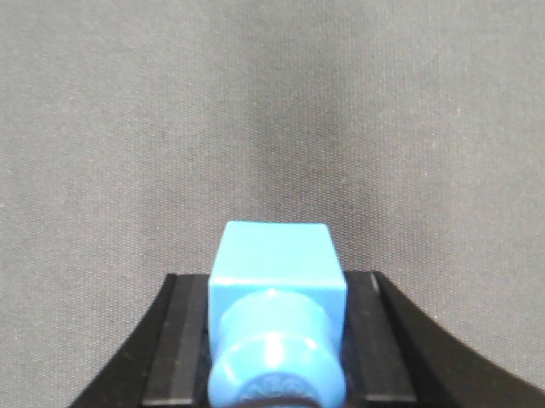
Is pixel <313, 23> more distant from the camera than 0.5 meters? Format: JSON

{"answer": false}

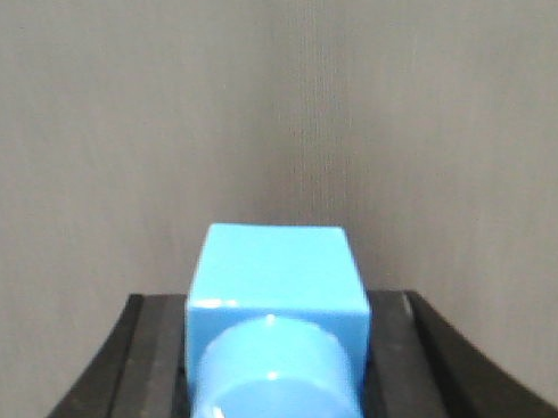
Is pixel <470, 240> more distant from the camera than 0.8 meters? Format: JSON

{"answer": false}

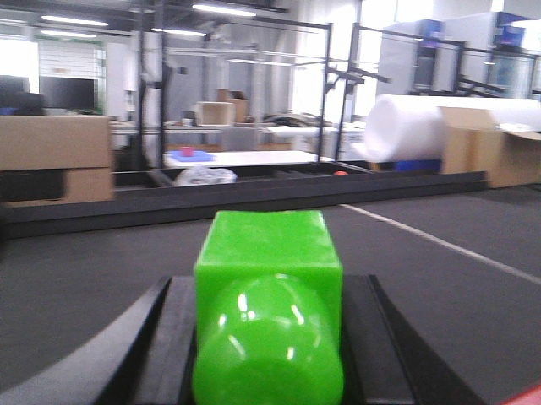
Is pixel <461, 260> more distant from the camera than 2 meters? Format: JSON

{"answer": false}

